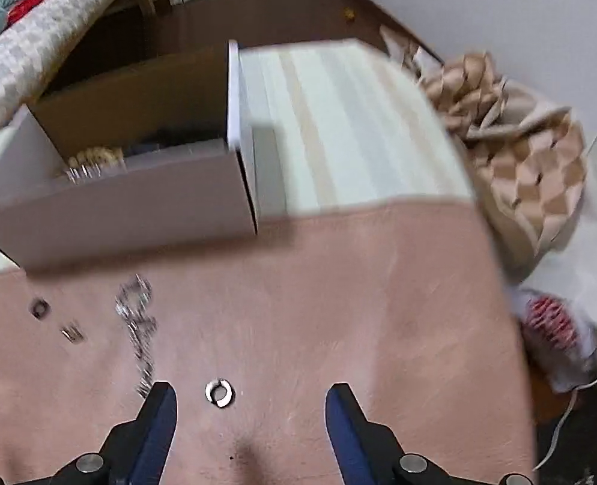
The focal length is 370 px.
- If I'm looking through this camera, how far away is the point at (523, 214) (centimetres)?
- Looks like 50.8 centimetres.
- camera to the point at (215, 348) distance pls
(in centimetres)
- I'd say 17.7 centimetres.
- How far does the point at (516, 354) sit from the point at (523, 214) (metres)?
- The distance is about 0.427 metres.
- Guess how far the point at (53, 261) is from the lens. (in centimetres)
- Around 21.0 centimetres.
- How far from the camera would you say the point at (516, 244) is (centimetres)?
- 49.4 centimetres from the camera.
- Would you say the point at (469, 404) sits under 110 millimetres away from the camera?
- no
